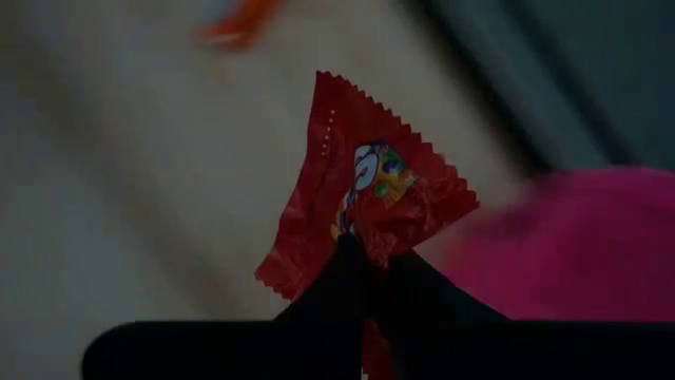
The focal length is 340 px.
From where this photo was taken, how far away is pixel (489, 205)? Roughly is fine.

It's 29 cm away.

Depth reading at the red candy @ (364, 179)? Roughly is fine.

Approximately 10 cm.

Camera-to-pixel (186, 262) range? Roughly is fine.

Roughly 24 cm from the viewpoint.

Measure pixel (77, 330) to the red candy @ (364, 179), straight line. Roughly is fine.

My estimate is 23 cm.

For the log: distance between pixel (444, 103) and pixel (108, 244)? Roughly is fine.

roughly 27 cm

